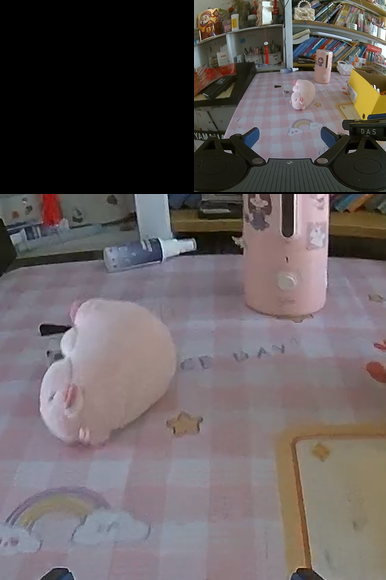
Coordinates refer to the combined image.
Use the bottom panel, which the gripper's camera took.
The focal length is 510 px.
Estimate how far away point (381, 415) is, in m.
0.359
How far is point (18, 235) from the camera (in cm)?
72.1
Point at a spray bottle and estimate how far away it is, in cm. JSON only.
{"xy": [147, 250], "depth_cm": 60.6}
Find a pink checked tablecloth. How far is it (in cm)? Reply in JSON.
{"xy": [198, 482], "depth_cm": 32.1}
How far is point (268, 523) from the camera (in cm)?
29.1
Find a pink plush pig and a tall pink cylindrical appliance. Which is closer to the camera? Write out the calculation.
Pink plush pig: at (105, 376), depth ≈ 32.9 cm
Tall pink cylindrical appliance: at (284, 233), depth ≈ 42.4 cm
Compare the depths: 32.9 < 42.4
Closer: pink plush pig
